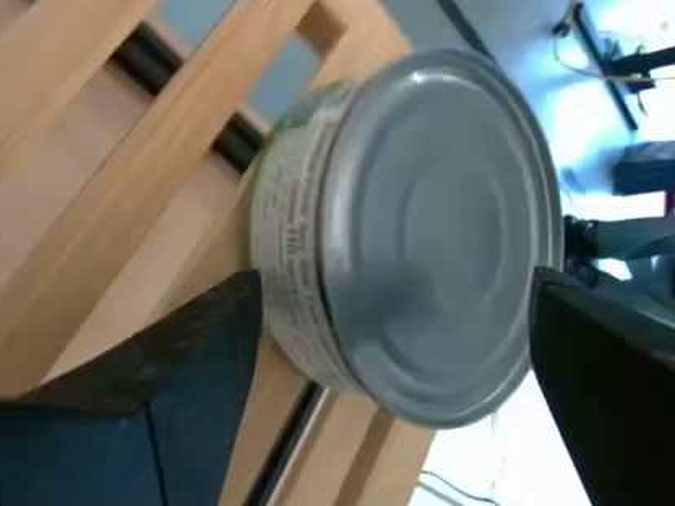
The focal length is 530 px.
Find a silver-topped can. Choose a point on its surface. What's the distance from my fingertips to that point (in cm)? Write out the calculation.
Where the fingertips would meet: at (388, 301), depth: about 10.9 cm
Silver-topped can: at (412, 239), depth: about 12.3 cm
Forward = object depth - fingertip depth = 12.3 - 10.9 = 1.4 cm
Right of the fingertips: about 0.7 cm
Down from the fingertips: about -1.2 cm
Straight-line distance = sqrt(forward^2 + right^2 + down^2) = sqrt(1.4^2 + 0.7^2 + (-1.2)^2) = 2.0 cm
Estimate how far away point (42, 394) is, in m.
0.06
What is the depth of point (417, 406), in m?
0.12
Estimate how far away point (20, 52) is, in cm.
9.7
